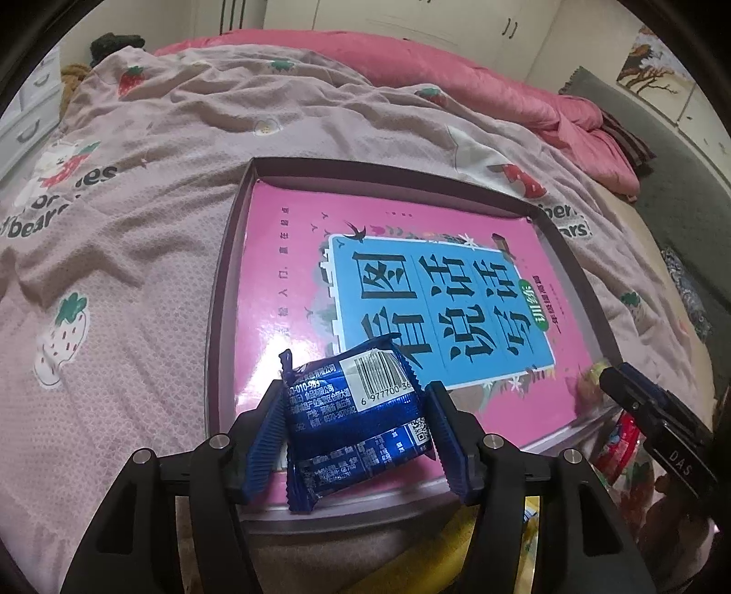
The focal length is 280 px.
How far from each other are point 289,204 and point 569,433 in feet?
0.87

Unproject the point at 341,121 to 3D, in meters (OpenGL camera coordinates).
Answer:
(-0.020, 0.217, -0.267)

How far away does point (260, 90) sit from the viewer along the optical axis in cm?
25.6

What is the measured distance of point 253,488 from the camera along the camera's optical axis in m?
0.07

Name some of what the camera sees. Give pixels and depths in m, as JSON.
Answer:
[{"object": "tray", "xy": [219, 293], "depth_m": 0.124}, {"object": "pink book", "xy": [293, 256], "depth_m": 0.174}, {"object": "blue snack packet", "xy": [357, 416], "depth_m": 0.107}]

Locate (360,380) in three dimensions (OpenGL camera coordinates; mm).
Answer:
(0, -28, -115)

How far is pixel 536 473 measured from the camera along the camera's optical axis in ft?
0.20

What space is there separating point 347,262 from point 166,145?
21.8cm

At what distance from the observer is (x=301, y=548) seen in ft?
0.31

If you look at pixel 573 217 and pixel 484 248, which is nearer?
pixel 484 248

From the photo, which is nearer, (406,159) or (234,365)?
(234,365)

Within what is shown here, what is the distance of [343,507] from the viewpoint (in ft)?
0.33

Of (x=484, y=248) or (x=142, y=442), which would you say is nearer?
(x=142, y=442)

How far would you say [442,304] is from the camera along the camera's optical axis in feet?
0.60

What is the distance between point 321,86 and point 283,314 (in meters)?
0.37

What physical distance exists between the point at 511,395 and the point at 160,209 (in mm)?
273

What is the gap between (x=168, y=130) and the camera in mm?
199

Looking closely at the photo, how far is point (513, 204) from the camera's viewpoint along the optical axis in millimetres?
252
